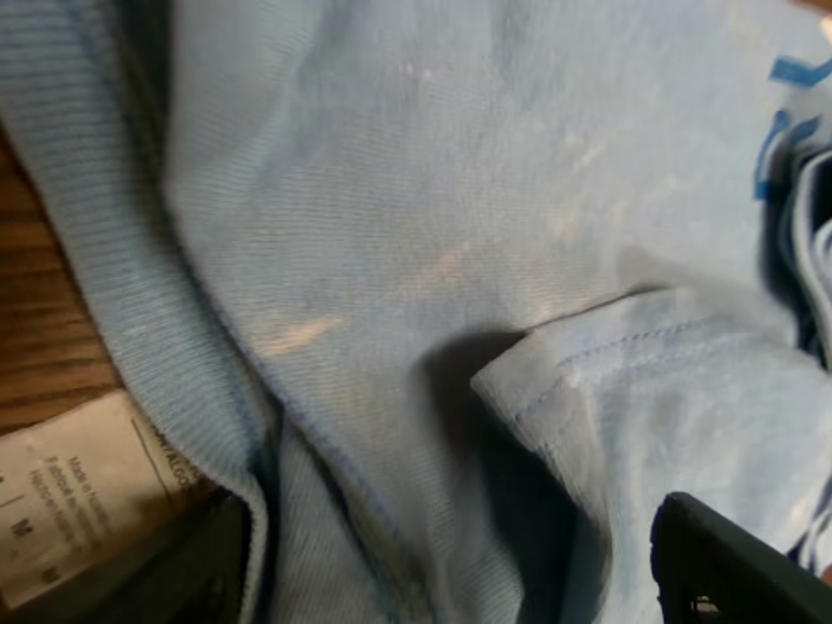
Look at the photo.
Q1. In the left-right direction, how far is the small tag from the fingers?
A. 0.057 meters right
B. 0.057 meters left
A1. B

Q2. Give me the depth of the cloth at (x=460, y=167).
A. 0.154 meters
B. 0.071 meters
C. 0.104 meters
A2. C

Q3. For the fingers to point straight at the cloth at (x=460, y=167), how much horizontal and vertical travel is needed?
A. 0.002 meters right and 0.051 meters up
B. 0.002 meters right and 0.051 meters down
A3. A

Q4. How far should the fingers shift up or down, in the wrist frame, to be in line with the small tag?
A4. 0.013 meters up.

